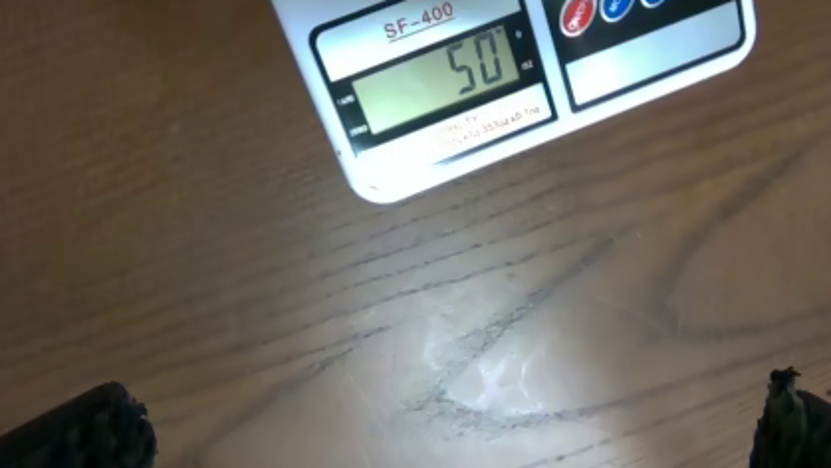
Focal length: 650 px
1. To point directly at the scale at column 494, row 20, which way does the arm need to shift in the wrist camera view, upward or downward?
Up
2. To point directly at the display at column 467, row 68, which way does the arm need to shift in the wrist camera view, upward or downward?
Up
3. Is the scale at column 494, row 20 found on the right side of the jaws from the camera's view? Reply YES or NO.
YES
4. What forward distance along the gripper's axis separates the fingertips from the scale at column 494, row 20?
13.8cm
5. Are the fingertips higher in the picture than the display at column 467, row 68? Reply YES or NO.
NO
